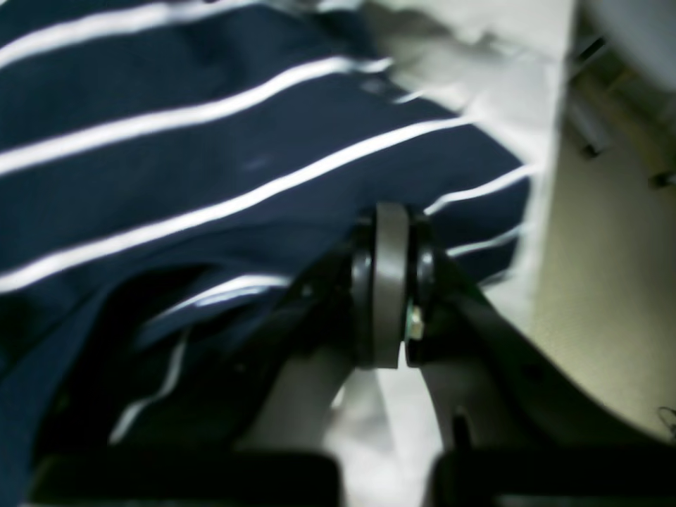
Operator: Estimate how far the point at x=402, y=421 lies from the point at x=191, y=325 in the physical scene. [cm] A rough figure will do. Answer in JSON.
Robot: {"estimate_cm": 10}
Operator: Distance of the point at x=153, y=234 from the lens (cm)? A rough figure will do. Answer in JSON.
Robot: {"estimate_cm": 15}
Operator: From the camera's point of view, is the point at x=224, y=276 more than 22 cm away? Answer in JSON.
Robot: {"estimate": false}
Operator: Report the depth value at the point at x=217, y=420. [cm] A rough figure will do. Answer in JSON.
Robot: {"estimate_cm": 6}
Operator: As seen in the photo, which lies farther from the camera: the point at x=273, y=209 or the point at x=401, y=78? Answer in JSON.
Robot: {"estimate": "point at x=401, y=78"}
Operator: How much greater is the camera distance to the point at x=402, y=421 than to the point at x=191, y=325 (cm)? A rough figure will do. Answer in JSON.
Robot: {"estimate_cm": 2}
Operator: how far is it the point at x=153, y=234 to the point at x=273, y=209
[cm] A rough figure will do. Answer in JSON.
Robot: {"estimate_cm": 4}
